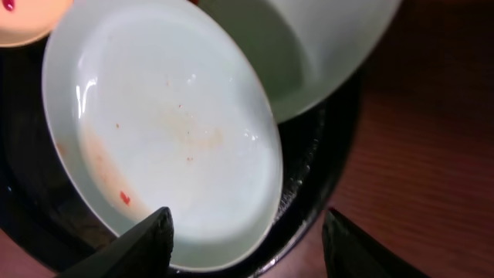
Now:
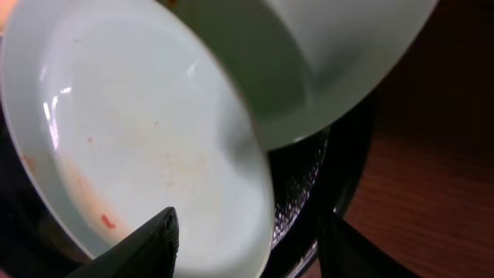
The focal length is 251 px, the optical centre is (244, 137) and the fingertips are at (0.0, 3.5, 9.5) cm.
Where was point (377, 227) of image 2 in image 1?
[366, 195]
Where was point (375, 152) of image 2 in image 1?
[363, 129]
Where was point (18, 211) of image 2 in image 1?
[45, 202]
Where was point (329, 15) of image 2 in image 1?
[323, 15]
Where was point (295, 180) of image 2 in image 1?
[295, 155]
